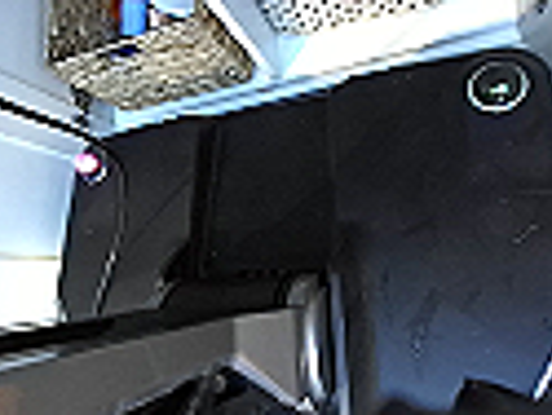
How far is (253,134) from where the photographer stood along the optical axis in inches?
22.00

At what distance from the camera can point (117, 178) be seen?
57.8 centimetres

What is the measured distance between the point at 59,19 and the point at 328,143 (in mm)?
561

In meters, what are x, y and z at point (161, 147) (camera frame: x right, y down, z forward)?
(-0.169, -0.088, 0.567)

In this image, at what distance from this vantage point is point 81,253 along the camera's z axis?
56.9 cm

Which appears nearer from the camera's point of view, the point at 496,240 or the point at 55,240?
the point at 496,240

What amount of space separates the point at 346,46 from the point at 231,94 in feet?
0.77

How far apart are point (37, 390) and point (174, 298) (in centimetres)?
26.2

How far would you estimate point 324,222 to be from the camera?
18.50 inches

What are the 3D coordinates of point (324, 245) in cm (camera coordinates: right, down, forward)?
(5.8, 4.5, 46.1)

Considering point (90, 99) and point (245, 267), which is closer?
point (245, 267)

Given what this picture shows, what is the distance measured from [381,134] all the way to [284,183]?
0.14 meters

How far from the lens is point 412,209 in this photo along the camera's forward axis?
1.330 feet

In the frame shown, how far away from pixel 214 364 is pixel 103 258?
0.38 m

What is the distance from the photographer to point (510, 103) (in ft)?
1.28

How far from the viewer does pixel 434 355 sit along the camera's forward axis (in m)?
0.36

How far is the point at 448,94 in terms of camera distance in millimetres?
423

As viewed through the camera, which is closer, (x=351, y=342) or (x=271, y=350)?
(x=271, y=350)

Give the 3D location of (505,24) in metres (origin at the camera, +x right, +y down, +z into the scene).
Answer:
(0.361, -0.289, 0.609)

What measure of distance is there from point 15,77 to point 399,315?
27.83 inches

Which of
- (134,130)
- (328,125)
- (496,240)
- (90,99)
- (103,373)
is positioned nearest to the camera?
(103,373)

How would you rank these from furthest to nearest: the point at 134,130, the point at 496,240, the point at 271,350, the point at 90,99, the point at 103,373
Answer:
the point at 90,99, the point at 134,130, the point at 496,240, the point at 271,350, the point at 103,373

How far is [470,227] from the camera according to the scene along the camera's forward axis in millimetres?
380
